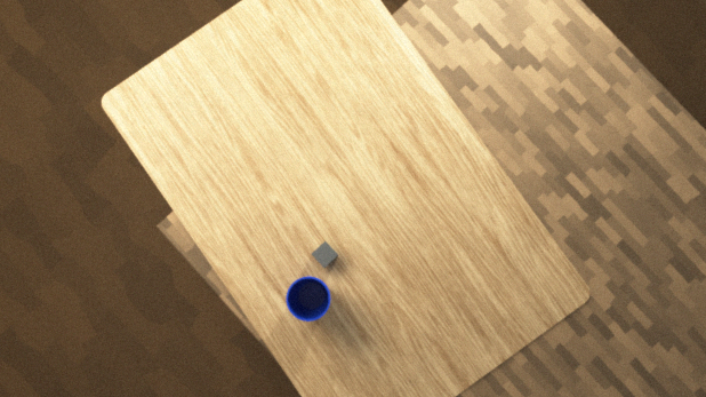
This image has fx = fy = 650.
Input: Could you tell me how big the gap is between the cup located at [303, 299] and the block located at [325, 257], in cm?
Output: 1.9 centimetres
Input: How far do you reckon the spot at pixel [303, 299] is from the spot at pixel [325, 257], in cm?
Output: 7.4 centimetres
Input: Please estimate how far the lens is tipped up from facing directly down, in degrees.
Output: 6°
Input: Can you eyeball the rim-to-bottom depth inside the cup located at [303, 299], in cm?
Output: 9.2 centimetres
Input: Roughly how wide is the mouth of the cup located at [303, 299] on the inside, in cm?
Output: 5.6 centimetres
